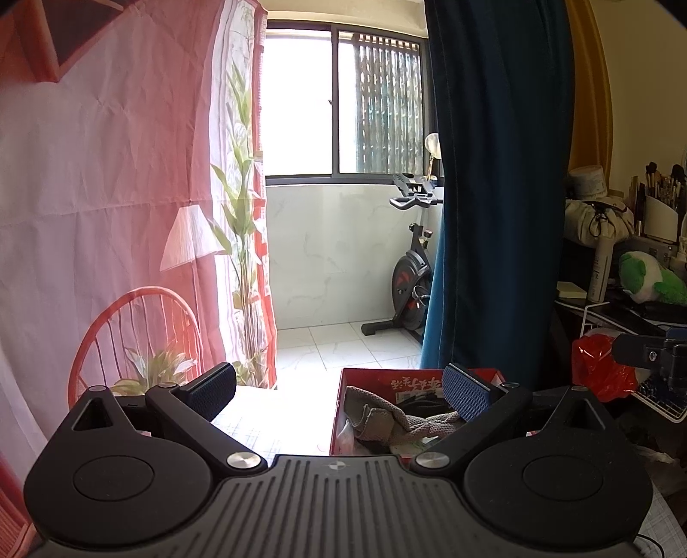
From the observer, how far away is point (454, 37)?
0.474 metres

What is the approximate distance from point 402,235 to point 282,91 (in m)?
1.347

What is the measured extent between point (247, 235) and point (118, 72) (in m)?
0.654

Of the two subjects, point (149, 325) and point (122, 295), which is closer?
point (122, 295)

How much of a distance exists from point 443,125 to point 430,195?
1352mm

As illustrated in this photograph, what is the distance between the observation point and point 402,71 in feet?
6.828

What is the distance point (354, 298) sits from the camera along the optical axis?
2335 mm

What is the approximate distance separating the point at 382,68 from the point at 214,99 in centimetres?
196.7

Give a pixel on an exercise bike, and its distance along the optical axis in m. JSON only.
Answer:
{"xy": [410, 275], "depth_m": 1.940}

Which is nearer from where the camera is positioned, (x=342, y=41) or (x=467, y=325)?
(x=467, y=325)

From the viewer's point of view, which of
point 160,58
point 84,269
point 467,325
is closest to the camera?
point 84,269

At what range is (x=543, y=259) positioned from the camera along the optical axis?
0.562 metres

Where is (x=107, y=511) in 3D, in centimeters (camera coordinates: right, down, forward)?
(-4.1, 4.0, 3.6)

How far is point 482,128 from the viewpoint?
1.734 ft

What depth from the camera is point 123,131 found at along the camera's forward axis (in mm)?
387

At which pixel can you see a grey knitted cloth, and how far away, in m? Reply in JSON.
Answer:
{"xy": [378, 416], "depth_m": 0.448}

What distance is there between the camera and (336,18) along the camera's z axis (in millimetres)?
1670

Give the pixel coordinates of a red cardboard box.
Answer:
(344, 386)

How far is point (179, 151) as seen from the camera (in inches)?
21.99

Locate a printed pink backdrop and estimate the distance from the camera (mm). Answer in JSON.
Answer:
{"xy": [107, 193], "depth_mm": 381}

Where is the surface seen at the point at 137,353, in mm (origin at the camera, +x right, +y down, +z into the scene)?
(-352, 109, 476)
